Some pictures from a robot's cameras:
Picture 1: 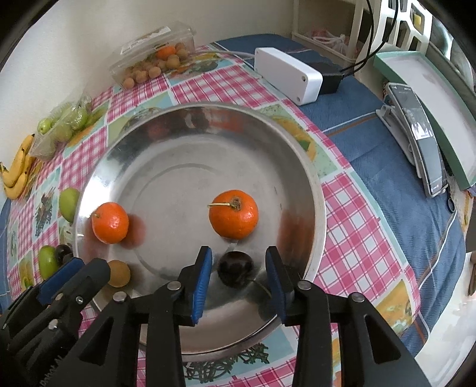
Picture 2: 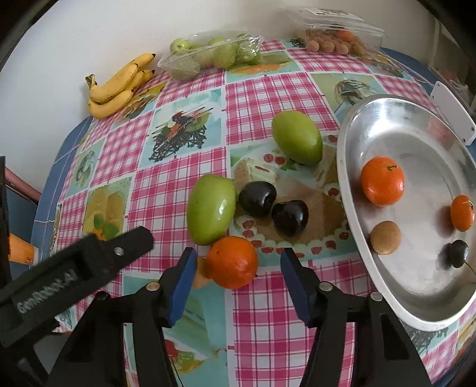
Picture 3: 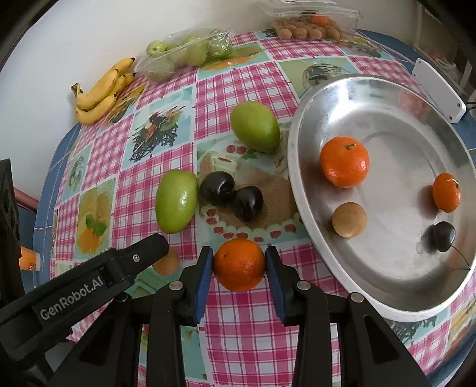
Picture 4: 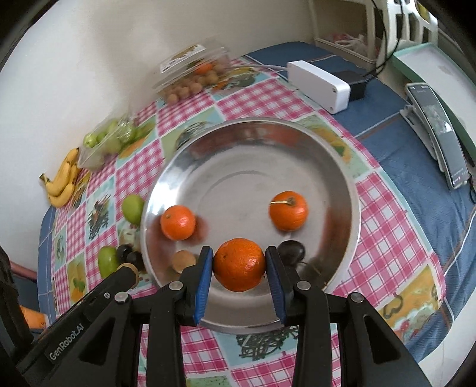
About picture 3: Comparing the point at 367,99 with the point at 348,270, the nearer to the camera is the point at 348,270.
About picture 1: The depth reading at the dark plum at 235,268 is 12 centimeters.
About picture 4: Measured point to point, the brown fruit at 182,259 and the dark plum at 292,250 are 11 centimeters apart.
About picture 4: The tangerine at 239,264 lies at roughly 11 centimeters from the camera.
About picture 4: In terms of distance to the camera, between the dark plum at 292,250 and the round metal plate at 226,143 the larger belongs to the round metal plate.
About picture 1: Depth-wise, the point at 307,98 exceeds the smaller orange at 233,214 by 7 centimeters.
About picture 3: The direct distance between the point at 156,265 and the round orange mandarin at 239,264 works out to 8 centimeters.
